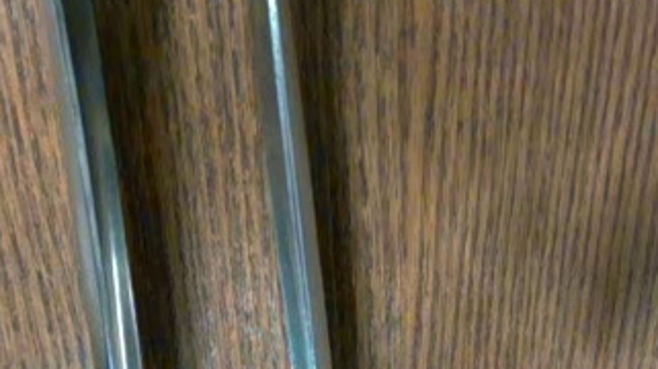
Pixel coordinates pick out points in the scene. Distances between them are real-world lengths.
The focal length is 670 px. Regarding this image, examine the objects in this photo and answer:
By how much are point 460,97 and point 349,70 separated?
1.7 cm

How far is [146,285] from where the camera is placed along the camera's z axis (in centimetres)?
9.0

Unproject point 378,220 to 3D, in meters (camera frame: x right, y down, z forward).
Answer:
(0.007, 0.005, 0.097)

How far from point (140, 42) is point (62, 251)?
0.029m

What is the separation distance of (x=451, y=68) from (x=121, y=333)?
0.058 metres

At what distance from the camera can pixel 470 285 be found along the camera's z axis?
0.341 feet

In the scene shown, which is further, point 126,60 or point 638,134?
point 638,134

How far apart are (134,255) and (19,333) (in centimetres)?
1.9

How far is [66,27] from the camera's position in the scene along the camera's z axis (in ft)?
0.259

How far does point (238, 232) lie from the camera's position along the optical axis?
92mm

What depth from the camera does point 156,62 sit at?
0.276 ft

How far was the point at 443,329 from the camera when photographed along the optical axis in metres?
0.104

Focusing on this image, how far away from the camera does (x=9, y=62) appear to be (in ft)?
0.260

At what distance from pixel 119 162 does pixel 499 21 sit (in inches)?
2.16

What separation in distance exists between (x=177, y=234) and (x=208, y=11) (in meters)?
0.029

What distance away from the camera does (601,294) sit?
0.111 meters

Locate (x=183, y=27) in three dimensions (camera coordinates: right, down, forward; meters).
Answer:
(-0.018, -0.020, 0.084)

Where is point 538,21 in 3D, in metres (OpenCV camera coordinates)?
(0.029, -0.022, 0.097)

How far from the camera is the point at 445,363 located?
10.6 cm
